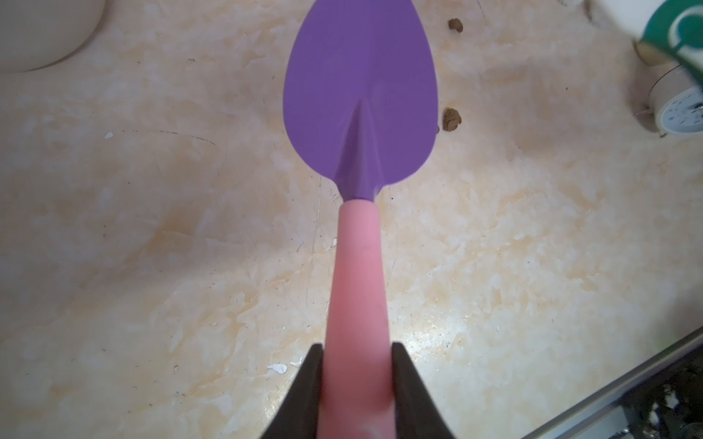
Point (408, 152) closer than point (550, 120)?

Yes

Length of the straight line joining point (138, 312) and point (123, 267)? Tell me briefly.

Best guess: 3.8 cm.

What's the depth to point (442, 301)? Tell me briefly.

It's about 26.6 cm away.

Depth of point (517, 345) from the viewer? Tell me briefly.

I'd say 27.7 cm.

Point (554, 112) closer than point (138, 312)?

No

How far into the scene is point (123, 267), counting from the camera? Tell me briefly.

It's roughly 21.2 cm from the lens.

